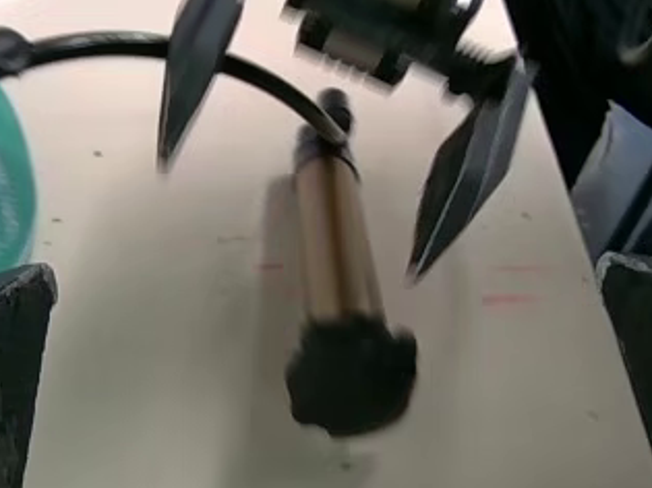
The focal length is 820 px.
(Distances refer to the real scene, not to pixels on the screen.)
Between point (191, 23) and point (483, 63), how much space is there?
8.8 cm

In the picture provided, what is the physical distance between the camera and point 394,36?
0.791 ft

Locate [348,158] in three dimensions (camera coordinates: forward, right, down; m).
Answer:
(0.324, 0.008, -0.034)

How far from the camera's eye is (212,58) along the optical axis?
0.745 ft

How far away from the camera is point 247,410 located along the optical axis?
11.13 inches

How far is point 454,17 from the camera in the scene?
23.8 cm

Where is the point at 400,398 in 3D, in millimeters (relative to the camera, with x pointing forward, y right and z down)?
(232, 20, 43)

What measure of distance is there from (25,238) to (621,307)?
0.22m

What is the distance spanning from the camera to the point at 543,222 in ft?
1.22

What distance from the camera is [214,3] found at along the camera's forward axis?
22.6 centimetres

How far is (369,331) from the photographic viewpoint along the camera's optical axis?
22.7cm

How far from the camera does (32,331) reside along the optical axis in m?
0.09

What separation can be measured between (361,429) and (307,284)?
0.158 feet

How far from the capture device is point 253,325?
31.7 cm

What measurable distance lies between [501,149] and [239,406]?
12.4cm

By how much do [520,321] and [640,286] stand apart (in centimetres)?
22.2

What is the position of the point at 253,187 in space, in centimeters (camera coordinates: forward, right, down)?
(39.2, -3.6, -2.8)
